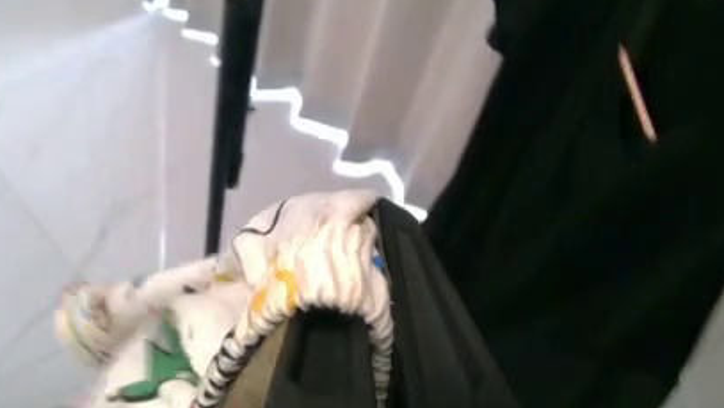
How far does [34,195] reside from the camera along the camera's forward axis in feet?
4.12

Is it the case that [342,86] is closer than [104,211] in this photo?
No

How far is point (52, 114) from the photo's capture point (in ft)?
4.72

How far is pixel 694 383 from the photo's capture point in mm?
1197

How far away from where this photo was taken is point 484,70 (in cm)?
124.5

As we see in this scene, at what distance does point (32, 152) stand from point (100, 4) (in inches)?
27.10

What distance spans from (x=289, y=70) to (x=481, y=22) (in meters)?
0.65

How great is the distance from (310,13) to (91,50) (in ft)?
2.17

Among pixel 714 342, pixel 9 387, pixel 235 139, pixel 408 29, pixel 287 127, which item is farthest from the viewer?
pixel 287 127

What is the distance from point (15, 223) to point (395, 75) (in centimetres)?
93.6

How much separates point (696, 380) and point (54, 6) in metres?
1.97

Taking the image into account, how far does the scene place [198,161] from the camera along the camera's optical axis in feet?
4.78

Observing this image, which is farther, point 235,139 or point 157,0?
point 157,0

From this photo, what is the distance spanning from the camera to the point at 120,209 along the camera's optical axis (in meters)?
1.29

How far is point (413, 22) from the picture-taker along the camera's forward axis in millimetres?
1330

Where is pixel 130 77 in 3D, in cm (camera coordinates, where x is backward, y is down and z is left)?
(-160.9, -36.0, 65.7)

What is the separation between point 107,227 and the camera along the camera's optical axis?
1.25 metres

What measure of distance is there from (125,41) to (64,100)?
1.057ft

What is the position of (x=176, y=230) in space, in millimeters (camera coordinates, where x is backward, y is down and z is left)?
(-1293, 60, 423)

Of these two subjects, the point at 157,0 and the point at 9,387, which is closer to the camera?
the point at 9,387

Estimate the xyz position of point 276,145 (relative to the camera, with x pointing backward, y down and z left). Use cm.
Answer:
(-156.7, -16.0, 23.3)

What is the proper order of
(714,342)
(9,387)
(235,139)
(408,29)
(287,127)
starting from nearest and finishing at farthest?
1. (235,139)
2. (9,387)
3. (714,342)
4. (408,29)
5. (287,127)

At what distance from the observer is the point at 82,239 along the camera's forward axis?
1.21 m
